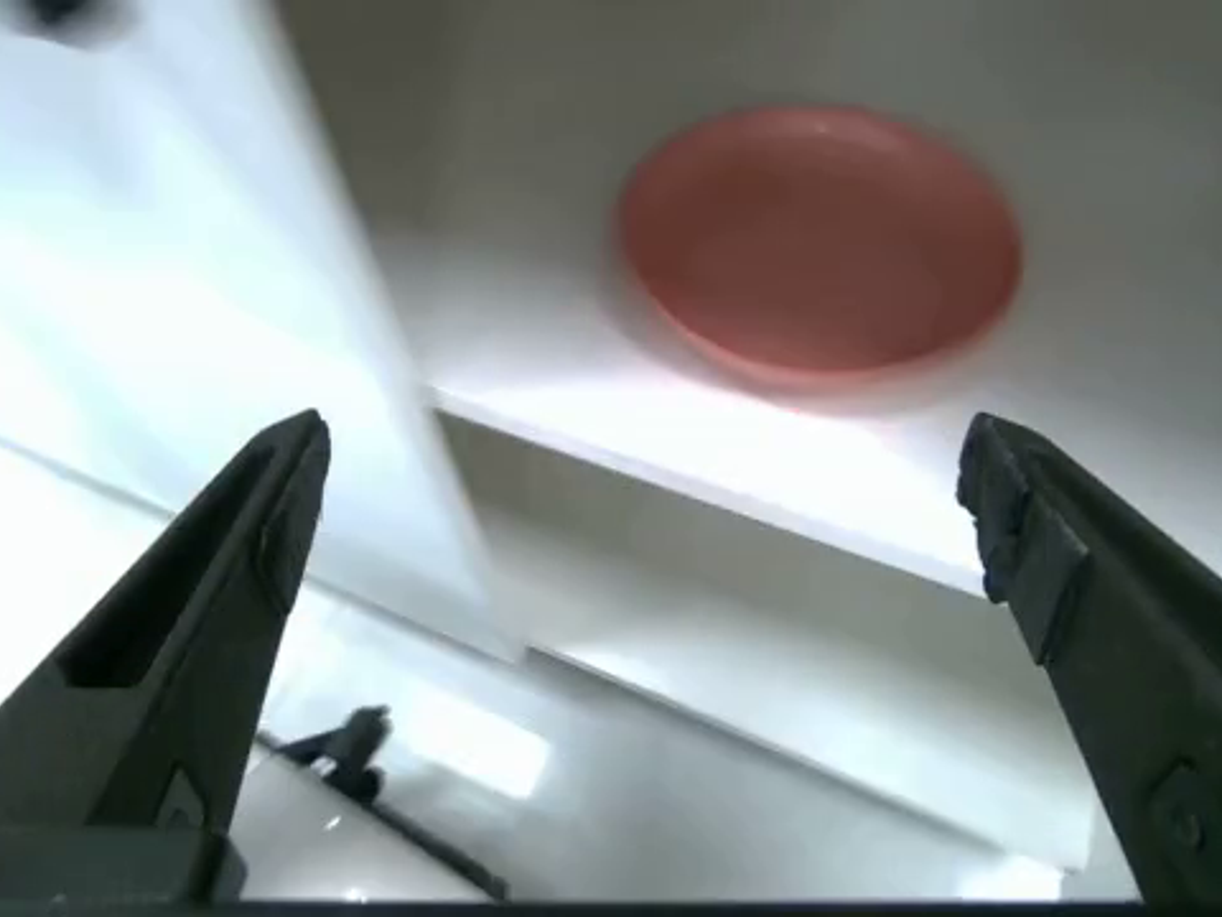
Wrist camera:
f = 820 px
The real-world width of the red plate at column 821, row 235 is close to 16.2 centimeters.
